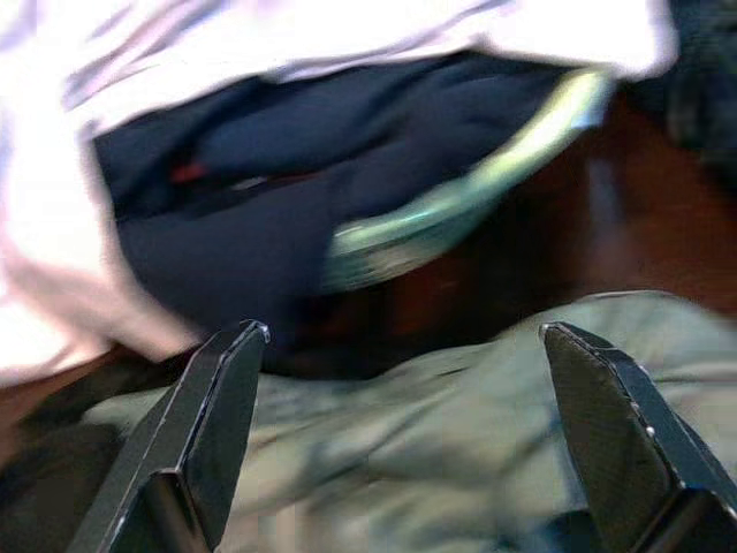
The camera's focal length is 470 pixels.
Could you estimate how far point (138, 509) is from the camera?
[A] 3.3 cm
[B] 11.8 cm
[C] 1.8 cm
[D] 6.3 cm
[D] 6.3 cm

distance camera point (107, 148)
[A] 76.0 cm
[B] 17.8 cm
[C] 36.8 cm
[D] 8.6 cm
[B] 17.8 cm

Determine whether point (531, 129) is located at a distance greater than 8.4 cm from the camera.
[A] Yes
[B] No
[A] Yes

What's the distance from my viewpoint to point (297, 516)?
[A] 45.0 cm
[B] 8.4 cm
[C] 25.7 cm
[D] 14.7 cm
[D] 14.7 cm

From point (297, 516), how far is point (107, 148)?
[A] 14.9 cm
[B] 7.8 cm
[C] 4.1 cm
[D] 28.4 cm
[A] 14.9 cm

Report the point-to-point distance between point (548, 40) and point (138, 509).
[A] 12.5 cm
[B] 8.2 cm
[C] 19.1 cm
[C] 19.1 cm

